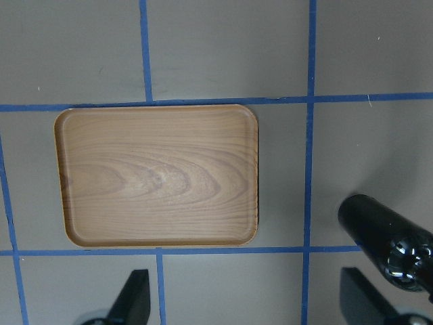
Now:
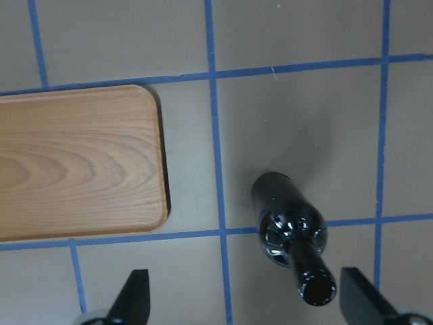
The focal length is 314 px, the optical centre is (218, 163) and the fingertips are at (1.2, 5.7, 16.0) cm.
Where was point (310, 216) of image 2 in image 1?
[430, 241]
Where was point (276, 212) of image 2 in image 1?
[396, 239]
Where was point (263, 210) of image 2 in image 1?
[377, 235]
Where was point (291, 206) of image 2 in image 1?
[410, 233]
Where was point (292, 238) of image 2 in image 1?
[420, 263]
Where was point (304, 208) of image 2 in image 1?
[422, 234]
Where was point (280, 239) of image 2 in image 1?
[405, 264]
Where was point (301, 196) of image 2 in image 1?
[410, 222]
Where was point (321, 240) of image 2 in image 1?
out of view
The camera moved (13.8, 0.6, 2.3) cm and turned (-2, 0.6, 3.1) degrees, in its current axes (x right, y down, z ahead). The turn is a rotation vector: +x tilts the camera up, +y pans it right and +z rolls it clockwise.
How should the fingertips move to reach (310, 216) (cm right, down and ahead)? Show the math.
Match in image 1: (430, 241)
Lens distortion: small
Corrected for the turn = (430, 241) rotated by (2, -0.6, -3.1) degrees = (427, 218)
Disparity in x = 427 - 310 = 117 px
Pixels from centre = 427 - 218 = 209 px
Depth = (focal length × move right - pixels from centre × move ahead) / disparity = (314 × 13.8 - 209 × 2.3) / 117 = (4333.2 - 480.7) / 117 = 3852.5 / 117 = 32.9 cm
Right of the camera = (x - centre x) × depth / focal length = (310 - 218) × 32.9 / 314 = 9.6 cm
Down from the camera = (y - centre y) × depth / focal length = (216 - 163) × 32.9 / 314 = 5.6 cm
From the fingertips = (right, down, depth) - fingertips = (9.6, 5.6, 32.9) - (1.2, 5.7, 16.0) = (8.4, -0.1, 16.9) cm
Between the fingers? no
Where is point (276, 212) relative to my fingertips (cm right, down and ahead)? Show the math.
Match in image 1: (396, 239)
Lens distortion: small
Corrected for the turn = (396, 239) rotated by (2, -0.6, -3.1) degrees = (394, 218)
Disparity in x = 394 - 276 = 118 px
Pixels from centre = 394 - 218 = 176 px
Depth = (focal length × move right - pixels from centre × move ahead) / disparity = (314 × 13.8 - 176 × 2.3) / 118 = (4333.2 - 404.8) / 118 = 3928.4 / 118 = 33.3 cm
Right of the camera = (x - centre x) × depth / focal length = (276 - 218) × 33.3 / 314 = 6.2 cm
Down from the camera = (y - centre y) × depth / focal length = (212 - 163) × 33.3 / 314 = 5.2 cm
From the fingertips = (right, down, depth) - fingertips = (6.2, 5.2, 33.3) - (1.2, 5.7, 16.0) = (5.0, -0.5, 17.3) cm
Between the fingers? no
